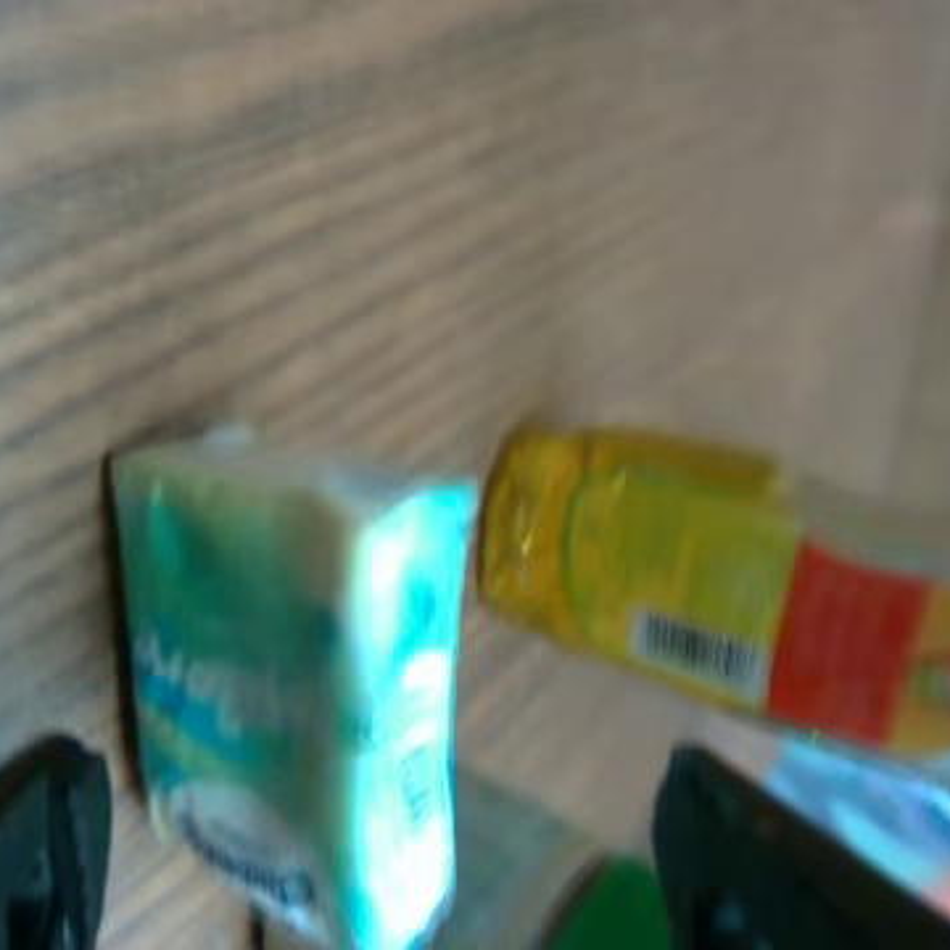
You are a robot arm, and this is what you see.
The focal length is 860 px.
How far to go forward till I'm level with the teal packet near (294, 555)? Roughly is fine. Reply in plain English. 1 inch.
